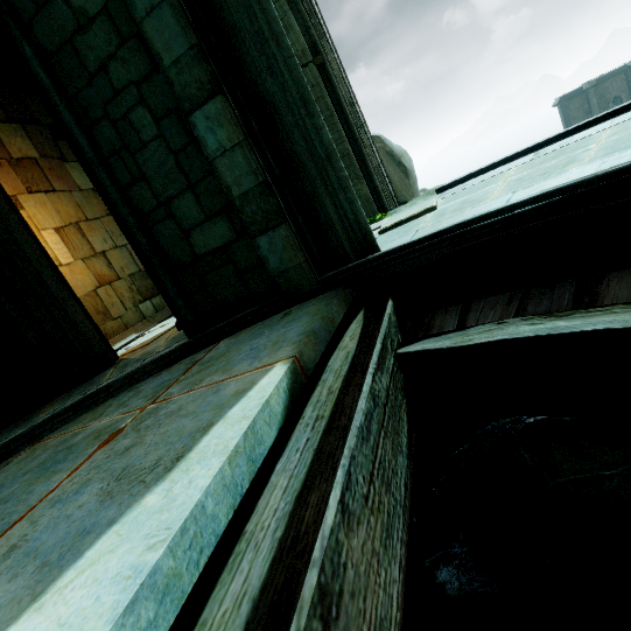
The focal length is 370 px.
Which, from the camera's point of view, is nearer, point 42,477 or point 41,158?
point 42,477

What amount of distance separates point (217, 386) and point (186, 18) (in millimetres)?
3013

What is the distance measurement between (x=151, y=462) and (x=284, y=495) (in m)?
0.82

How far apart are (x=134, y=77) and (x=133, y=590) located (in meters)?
3.93

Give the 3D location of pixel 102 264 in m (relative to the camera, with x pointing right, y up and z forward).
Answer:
(-4.89, 1.17, 8.52)

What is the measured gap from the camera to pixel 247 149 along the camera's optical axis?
3.33 meters

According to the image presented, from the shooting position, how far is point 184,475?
1558 millimetres

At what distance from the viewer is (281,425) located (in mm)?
1942

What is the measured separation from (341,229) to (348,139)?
4.49m

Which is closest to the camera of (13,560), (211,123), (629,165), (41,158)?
(13,560)

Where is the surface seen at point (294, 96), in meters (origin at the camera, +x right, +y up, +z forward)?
(-0.19, 1.93, 3.33)

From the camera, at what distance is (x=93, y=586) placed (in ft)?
3.81

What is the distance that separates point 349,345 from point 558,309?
131cm

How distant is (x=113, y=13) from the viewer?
3247 millimetres

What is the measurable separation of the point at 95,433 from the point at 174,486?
1769mm

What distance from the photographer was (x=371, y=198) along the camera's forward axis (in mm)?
7482

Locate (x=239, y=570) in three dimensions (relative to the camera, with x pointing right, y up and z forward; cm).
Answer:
(-24, -82, 118)

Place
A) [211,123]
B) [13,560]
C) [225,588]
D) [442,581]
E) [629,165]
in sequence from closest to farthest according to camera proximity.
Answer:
[225,588] < [13,560] < [629,165] < [211,123] < [442,581]

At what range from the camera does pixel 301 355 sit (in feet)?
7.81

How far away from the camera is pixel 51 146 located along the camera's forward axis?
27.6 feet

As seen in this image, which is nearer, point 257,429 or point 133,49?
point 257,429

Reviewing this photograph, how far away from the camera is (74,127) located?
144 inches

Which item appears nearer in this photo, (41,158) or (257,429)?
(257,429)
